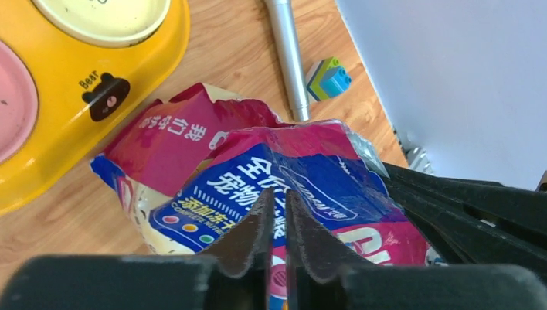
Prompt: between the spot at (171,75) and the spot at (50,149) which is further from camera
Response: spot at (171,75)

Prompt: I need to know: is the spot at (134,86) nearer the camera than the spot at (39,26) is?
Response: No.

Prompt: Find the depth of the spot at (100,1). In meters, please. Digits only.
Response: 0.34

